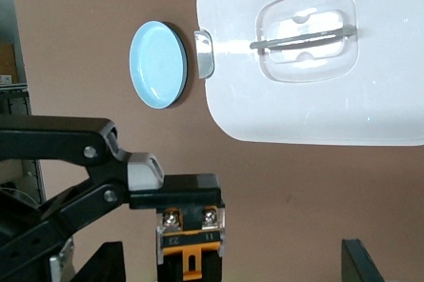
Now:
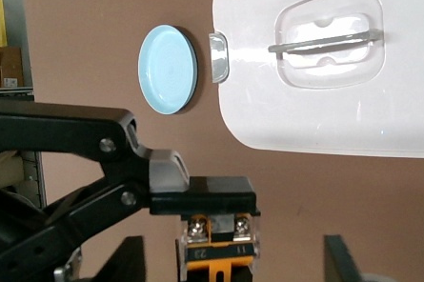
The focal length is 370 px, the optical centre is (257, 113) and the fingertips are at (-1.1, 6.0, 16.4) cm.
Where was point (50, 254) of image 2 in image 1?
[46, 244]
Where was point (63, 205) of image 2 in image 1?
[55, 203]
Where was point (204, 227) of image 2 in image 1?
[177, 218]
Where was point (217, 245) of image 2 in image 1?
[189, 233]
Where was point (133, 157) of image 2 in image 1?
[113, 161]
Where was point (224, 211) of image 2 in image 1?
[193, 204]
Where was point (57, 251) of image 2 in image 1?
[52, 242]
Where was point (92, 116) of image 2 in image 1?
[77, 128]
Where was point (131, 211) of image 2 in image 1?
[113, 206]
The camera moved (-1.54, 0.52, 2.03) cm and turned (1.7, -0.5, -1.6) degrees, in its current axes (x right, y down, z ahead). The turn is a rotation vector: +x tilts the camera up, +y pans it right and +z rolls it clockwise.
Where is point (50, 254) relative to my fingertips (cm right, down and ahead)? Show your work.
In image 1: (46, 244)
Lens distortion: small
Corrected for the turn = (46, 244) rotated by (-1.7, 0.5, 1.6) degrees = (44, 250)
Disparity in x = 44 − 50 = -6 px, too small to triangulate
Estimated depth ≈ 18.3 cm
Right of the camera = (x − centre x) × depth / focal length = (50 − 257) × 18.3 / 370 = -10.2 cm
Down from the camera = (y − centre y) × depth / focal length = (254 − 113) × 18.3 / 370 = 7.0 cm
From the fingertips = (right, down, depth) − fingertips = (-10.2, 7.0, 18.3) − (-1.1, 6.0, 16.4) = (-9.1, 1.0, 1.9) cm
Between the fingers? no
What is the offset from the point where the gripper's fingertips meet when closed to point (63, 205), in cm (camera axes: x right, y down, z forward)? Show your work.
In image 1: (55, 203)
Lens distortion: small
Corrected for the turn = (55, 203) rotated by (-1.7, 0.5, 1.6) degrees = (55, 209)
Disparity in x = 55 − 63 = -8 px, too small to triangulate
Estimated depth ≈ 19.5 cm
Right of the camera = (x − centre x) × depth / focal length = (63 − 257) × 19.5 / 370 = -10.2 cm
Down from the camera = (y − centre y) × depth / focal length = (205 − 113) × 19.5 / 370 = 4.8 cm
From the fingertips = (right, down, depth) − fingertips = (-10.2, 4.8, 19.5) − (-1.1, 6.0, 16.4) = (-9.1, -1.2, 3.1) cm
Between the fingers? no
